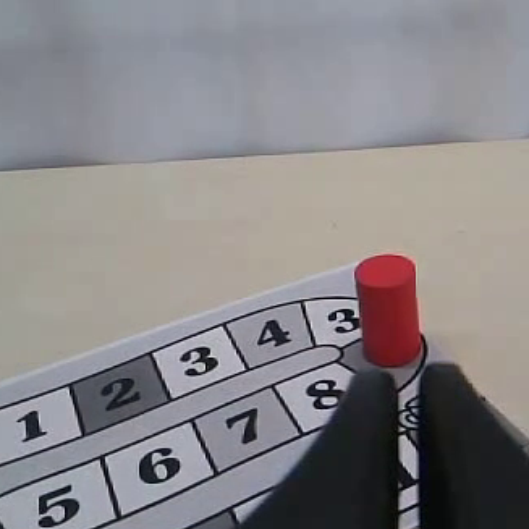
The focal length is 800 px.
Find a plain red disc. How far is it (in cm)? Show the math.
Location: (385, 279)
Opposite edges: (383, 254), (393, 366)
Size in the image = √((393 − 383)² + (366 − 254)²) = 112 px
Physical size ≈ 6.2 cm
Distance = focal length × physical size ÷ size in the image = 800 × 6.2 ÷ 112 = 44.3 cm
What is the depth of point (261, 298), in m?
0.516
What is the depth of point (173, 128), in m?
0.716
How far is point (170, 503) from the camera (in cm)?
37.4
